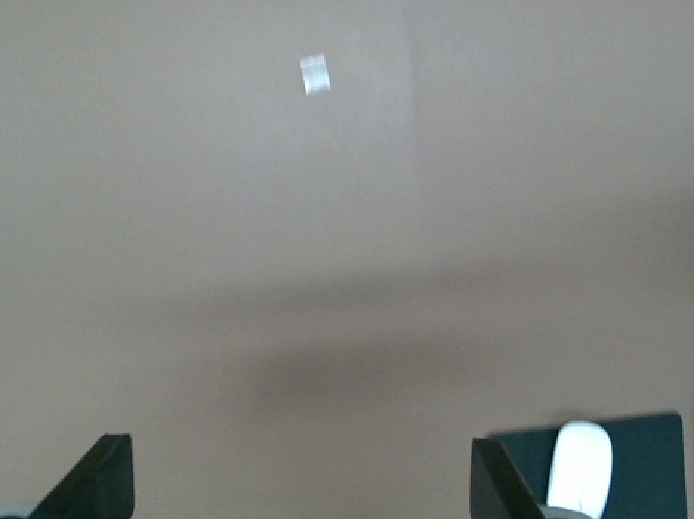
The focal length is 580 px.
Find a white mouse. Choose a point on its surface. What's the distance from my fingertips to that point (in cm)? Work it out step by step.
Where the fingertips would meet: pixel (303, 450), depth ≈ 16.4 cm
White mouse: pixel (582, 463), depth ≈ 57.6 cm
Forward = object depth - fingertip depth = 57.6 - 16.4 = 41.2 cm
Right of the fingertips ≈ 25.6 cm
Down from the fingertips ≈ 17.0 cm
Total distance = √(forward² + right² + down²) = √(41.2² + 25.6² + 17.0²) = 51.4 cm
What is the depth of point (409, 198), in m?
0.563
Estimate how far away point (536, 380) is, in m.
0.585
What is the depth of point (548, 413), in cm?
58.9
